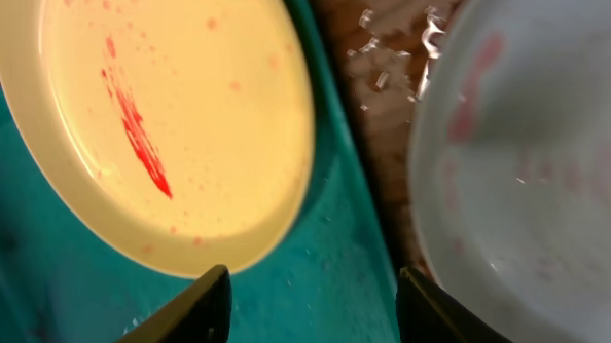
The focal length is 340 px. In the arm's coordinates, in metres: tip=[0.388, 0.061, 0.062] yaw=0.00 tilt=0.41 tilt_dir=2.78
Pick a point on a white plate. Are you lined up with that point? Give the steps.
White plate: at (527, 161)
Going straight down, the gripper lands at: (368, 202)
Error right in the image ≈ 0.060 m
Error up in the image ≈ 0.026 m
Image right, in the arm's axes = (cos(yaw), sin(yaw)) = (cos(0.00), sin(0.00)) = (1.000, 0.000)
Image up, in the arm's axes = (-sin(yaw), cos(yaw)) = (0.000, 1.000)
Move = error right × image right + error up × image up = 0.060 × (1.000, 0.000) + 0.026 × (0.000, 1.000) = (0.060, 0.026) m
New position = tip + move = (0.388, 0.061) + (0.060, 0.026) = (0.448, 0.087) m
Distance to move = √(0.060² + 0.026²) = 0.065 m
Lined up (within 0.02 m)? 0.065 ≥ 0.02, so no
